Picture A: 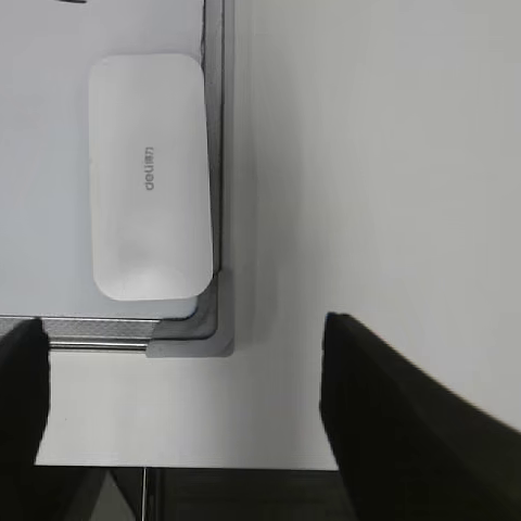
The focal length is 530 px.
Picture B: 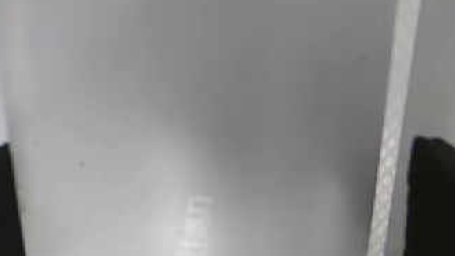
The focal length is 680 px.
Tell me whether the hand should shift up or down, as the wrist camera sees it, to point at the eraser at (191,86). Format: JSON {"result": "up"}
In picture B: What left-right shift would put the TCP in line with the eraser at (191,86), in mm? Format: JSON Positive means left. {"left_mm": 4}
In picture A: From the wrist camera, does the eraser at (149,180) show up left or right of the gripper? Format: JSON {"result": "left"}
